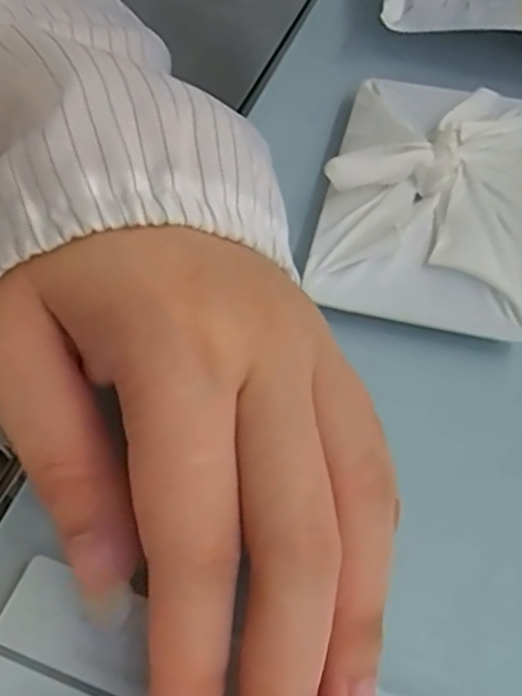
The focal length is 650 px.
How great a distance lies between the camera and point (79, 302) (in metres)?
0.132

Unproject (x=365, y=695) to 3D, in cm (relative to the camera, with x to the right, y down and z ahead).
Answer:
(2.1, 6.9, 12.8)

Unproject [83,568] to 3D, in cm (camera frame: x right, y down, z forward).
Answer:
(-3.9, 4.8, 14.1)

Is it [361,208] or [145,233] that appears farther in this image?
[361,208]

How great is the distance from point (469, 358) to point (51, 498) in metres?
0.124

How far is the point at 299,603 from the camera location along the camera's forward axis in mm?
117

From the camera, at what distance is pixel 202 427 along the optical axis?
4.88 inches

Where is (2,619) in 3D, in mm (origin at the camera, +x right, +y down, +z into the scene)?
(-58, 61, 147)

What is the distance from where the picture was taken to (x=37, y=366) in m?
0.137

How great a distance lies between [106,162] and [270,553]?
0.089 metres

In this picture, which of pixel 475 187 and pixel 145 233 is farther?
pixel 475 187

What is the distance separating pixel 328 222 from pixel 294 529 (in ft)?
0.396

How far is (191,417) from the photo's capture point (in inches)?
4.85

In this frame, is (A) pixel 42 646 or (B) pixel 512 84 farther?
(B) pixel 512 84

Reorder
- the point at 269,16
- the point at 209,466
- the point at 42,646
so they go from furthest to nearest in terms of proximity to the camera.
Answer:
1. the point at 269,16
2. the point at 42,646
3. the point at 209,466

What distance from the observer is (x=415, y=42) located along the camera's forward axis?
26.8cm

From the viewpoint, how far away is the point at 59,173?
139 millimetres

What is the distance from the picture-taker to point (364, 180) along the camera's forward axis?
21.4cm

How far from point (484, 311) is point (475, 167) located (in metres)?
0.058

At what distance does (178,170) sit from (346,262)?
7.0cm

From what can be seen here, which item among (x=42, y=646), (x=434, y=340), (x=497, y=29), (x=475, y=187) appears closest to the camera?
(x=42, y=646)

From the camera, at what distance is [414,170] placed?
0.702 feet

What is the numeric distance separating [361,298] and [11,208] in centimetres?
10.1
